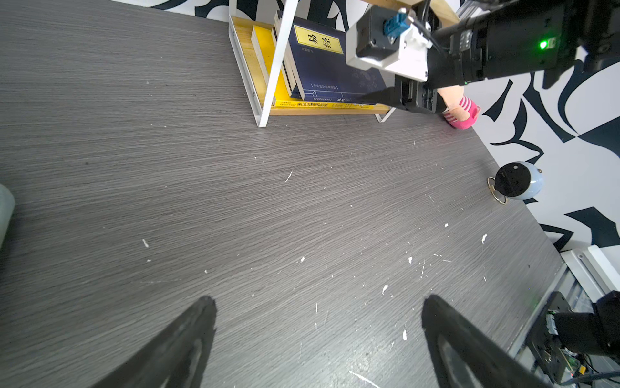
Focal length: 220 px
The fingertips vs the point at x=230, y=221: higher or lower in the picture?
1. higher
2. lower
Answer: 2
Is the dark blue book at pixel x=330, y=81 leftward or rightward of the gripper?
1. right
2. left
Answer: 1
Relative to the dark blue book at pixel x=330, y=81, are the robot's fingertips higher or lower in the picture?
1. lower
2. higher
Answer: 1
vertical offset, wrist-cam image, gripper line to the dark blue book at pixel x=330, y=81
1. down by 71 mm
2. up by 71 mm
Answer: 2
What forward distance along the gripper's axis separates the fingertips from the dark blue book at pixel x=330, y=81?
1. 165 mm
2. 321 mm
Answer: 2
